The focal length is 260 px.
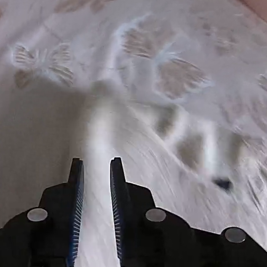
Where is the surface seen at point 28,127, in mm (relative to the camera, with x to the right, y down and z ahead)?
(-77, -4, 180)

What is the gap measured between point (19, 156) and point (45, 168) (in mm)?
20

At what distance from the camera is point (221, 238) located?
0.235ft

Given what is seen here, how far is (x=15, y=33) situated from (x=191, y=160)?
0.197 metres

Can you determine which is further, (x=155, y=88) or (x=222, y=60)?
(x=222, y=60)

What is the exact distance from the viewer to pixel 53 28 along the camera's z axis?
235 mm

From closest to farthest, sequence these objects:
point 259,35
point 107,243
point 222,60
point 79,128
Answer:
point 107,243, point 79,128, point 222,60, point 259,35

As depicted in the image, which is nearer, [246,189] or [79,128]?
[79,128]

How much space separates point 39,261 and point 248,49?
1.621ft

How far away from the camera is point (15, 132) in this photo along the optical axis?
17.3cm

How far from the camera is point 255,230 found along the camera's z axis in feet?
0.740

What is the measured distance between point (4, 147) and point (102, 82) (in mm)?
109

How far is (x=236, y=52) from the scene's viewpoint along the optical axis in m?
0.405

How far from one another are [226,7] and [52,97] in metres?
0.481

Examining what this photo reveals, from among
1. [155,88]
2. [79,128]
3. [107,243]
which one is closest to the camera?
[107,243]

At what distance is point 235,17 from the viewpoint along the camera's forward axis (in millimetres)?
501

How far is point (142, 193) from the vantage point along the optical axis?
0.097 metres

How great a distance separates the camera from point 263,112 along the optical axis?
1.172 ft

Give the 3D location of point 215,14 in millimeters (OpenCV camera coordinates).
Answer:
(168, -225, 452)

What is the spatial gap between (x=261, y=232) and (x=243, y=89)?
0.210 metres

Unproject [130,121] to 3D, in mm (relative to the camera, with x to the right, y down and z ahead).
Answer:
(-3, -10, 210)

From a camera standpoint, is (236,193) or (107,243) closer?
(107,243)

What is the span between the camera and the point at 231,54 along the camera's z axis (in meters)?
0.393
